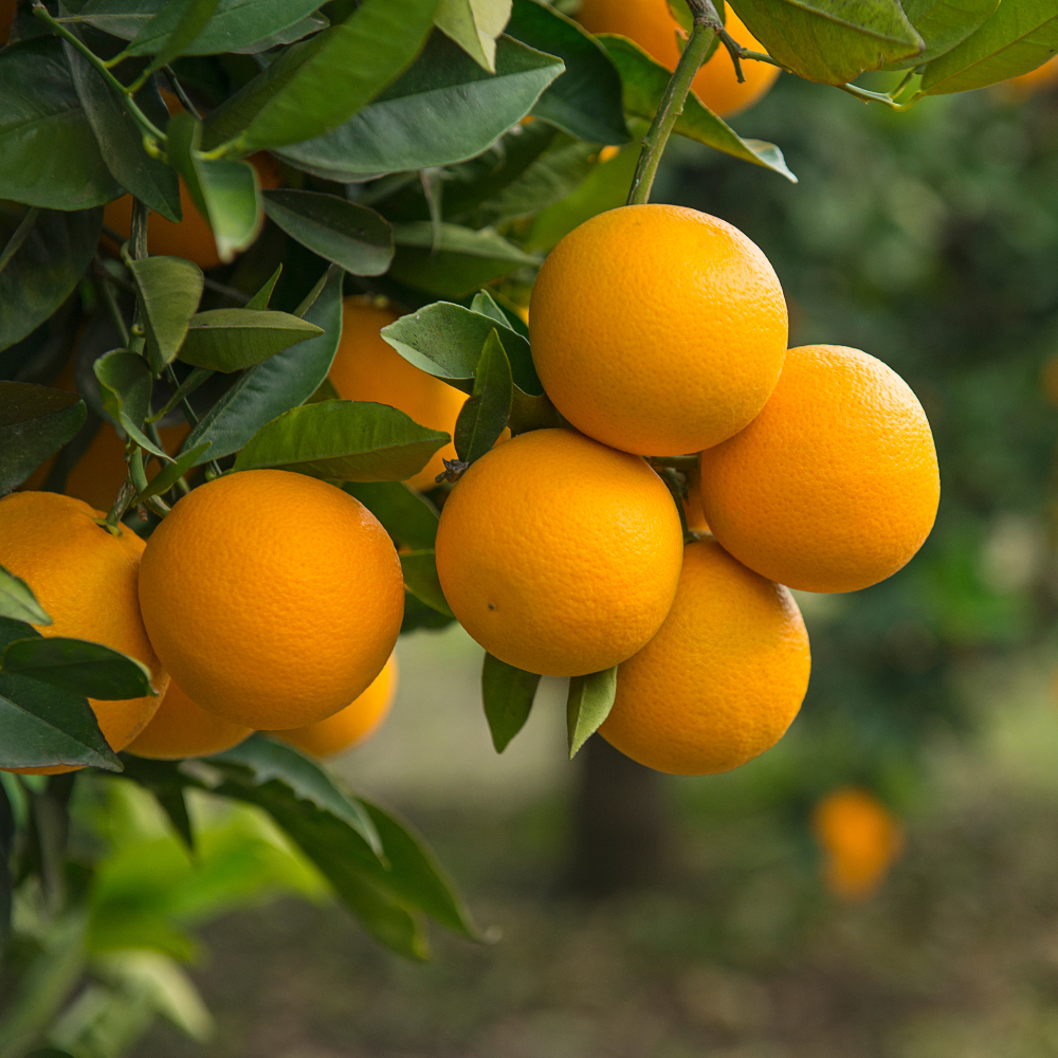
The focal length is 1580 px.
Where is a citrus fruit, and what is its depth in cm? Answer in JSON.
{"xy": [271, 597], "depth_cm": 45.8}
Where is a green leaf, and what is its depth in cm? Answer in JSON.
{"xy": [432, 113], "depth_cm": 46.3}
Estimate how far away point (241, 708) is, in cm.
46.5
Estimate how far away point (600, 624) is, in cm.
45.9
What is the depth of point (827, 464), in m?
0.476
